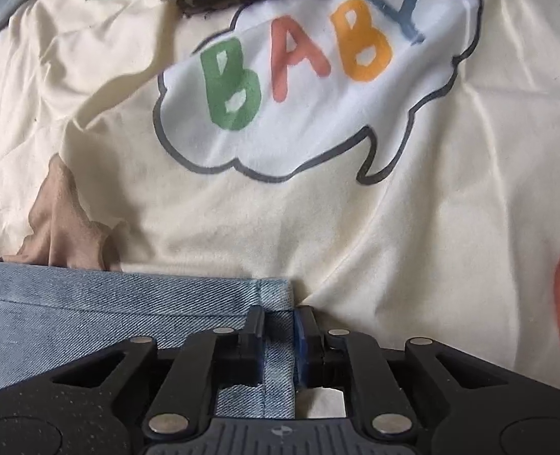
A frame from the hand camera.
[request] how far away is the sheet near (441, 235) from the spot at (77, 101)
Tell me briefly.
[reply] Estimated: 0.220 m.
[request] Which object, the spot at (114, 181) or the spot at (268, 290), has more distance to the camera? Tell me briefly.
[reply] The more distant is the spot at (114, 181).
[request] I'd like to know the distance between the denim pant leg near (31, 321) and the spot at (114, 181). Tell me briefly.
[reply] I'd say 0.087 m.
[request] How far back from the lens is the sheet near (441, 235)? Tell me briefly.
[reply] Looks like 0.148 m.
